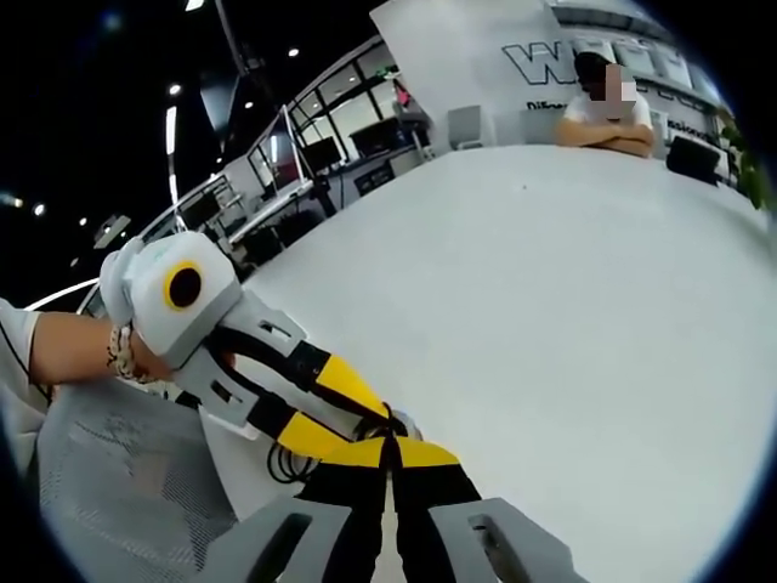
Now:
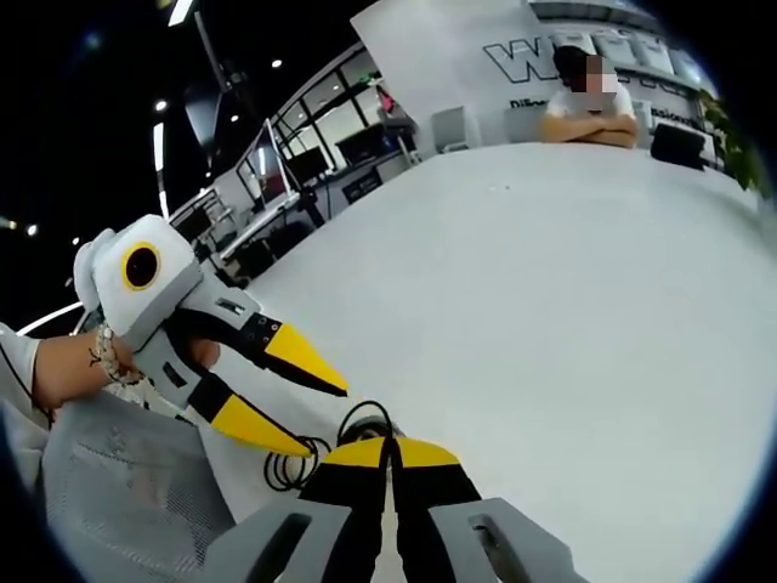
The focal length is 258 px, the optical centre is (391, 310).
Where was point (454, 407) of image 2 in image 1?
[466, 406]
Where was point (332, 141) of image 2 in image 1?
[345, 132]
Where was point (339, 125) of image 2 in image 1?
[353, 117]
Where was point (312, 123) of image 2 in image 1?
[327, 113]
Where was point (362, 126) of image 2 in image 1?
[377, 119]
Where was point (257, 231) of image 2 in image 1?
[267, 217]
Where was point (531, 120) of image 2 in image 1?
[547, 123]
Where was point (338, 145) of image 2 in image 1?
[351, 136]
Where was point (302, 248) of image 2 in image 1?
[312, 237]
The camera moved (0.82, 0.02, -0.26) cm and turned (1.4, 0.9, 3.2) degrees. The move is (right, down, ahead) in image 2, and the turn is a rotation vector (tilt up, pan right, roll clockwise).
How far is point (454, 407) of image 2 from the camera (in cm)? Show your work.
Match in image 1: (466, 406)
Lens distortion: too large to triangulate
Depth ≈ 15.5 cm
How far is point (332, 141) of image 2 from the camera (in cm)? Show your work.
Match in image 1: (345, 132)
Lens distortion: too large to triangulate
Depth ≈ 313.4 cm
